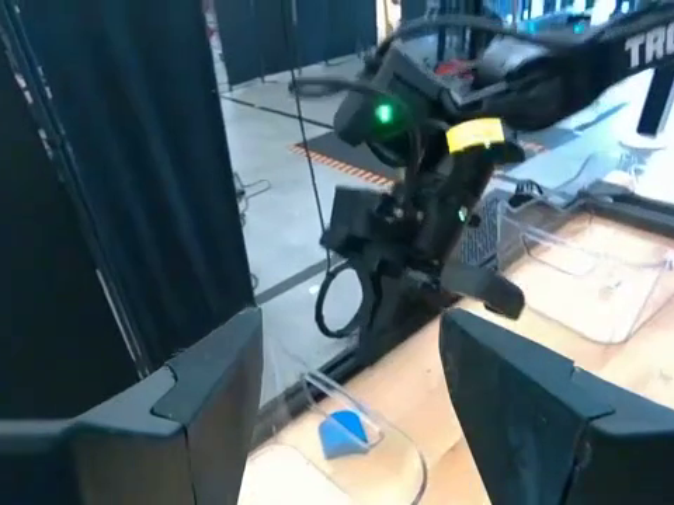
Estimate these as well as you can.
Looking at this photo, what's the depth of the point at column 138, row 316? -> It's roughly 53.7 in from the lens.
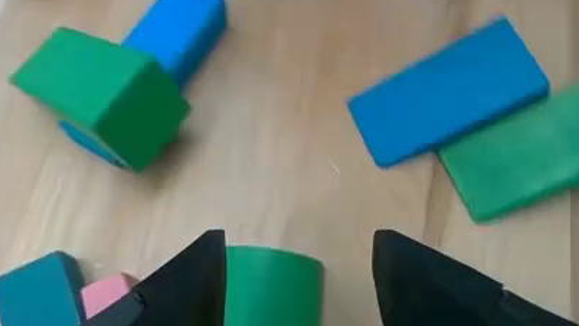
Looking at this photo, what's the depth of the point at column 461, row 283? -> It's roughly 3.1 in from the lens.
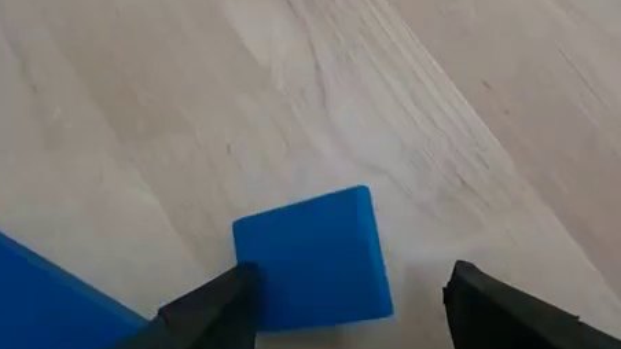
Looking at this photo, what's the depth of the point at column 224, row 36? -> It's roughly 5.5 in from the lens.
